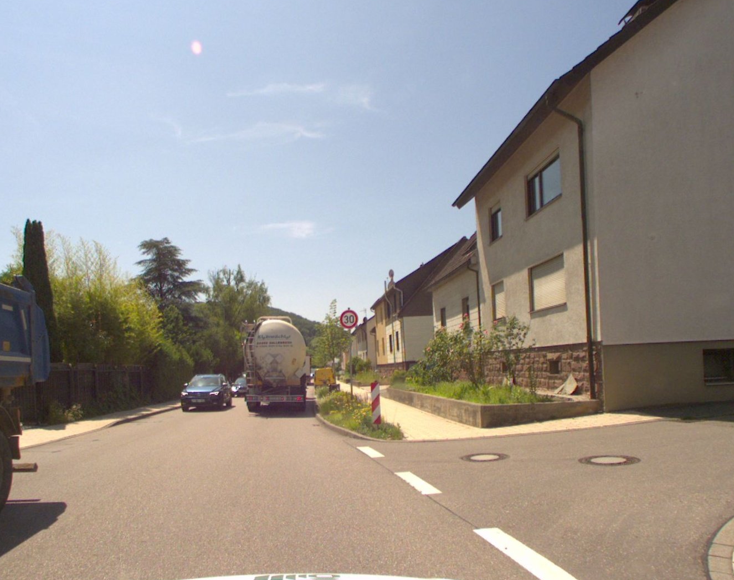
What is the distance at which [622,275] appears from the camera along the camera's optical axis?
13.1 metres

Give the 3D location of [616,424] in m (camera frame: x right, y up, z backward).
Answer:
(4.96, -2.73, -11.46)

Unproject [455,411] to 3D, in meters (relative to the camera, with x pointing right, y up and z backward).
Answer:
(2.31, -3.30, -14.84)

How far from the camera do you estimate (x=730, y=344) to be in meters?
13.1

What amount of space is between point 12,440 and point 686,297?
13.5m

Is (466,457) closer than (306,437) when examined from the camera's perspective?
Yes

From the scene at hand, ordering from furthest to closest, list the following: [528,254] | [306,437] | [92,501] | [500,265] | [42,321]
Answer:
1. [500,265]
2. [528,254]
3. [306,437]
4. [42,321]
5. [92,501]

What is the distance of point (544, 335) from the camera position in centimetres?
1586

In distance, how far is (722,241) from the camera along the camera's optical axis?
13389 millimetres

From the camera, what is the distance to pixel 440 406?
16287 mm

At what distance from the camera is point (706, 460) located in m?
7.50

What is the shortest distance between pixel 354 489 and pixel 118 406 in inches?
703

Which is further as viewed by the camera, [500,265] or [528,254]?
[500,265]

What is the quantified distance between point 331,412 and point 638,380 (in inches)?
347

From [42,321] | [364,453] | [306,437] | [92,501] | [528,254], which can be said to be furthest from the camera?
[528,254]

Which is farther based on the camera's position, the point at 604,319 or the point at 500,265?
the point at 500,265

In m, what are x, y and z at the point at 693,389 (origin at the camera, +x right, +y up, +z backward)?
(7.11, -2.26, -12.91)

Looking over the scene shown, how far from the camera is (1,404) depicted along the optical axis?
549cm

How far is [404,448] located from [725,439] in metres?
4.95

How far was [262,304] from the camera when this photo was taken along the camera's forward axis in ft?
218

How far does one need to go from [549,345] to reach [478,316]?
21.2ft

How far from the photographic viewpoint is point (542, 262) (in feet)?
53.0

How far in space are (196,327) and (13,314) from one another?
52.4 m
